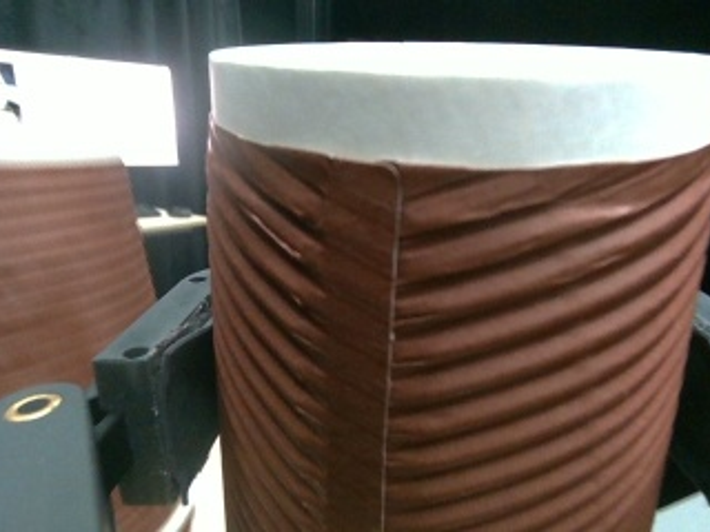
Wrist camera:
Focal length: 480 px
Operator: How far off is the cup at column 467, row 333 from whoever took this picture in inches?
Robot: 1.9
Operator: What is the true 3D distance from the surface at column 163, row 338 to the cup at column 467, row 333 in inches?
Robot: 1.9
Operator: Is the surface at column 163, row 338 nearer the camera than the surface at column 147, row 158, or is it the reverse?
Robot: surface at column 163, row 338
